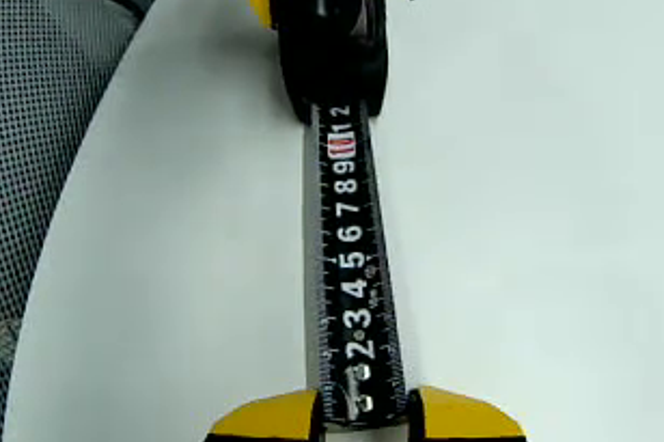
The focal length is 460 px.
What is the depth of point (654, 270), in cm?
14.9
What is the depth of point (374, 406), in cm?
11.1
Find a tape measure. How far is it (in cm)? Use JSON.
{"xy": [354, 309], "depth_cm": 13.3}
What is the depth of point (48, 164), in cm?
20.7
